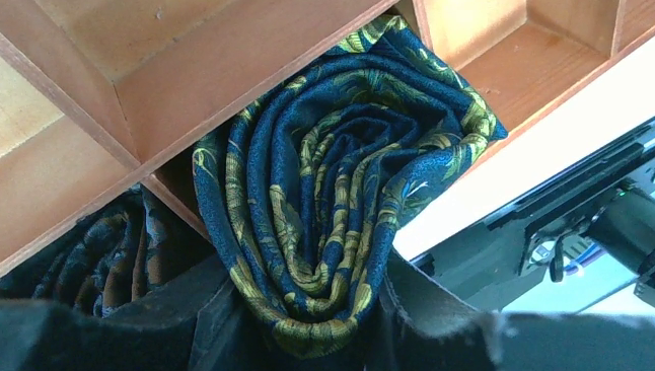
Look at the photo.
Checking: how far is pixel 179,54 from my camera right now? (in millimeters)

Approx. 128 millimeters

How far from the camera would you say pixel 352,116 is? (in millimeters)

Approx. 121 millimeters

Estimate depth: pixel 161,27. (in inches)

Approx. 5.1 inches

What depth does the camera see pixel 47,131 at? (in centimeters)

Approx. 13.2 centimeters

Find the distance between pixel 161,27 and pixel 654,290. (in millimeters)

Approx. 388 millimeters

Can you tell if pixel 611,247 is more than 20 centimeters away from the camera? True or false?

True

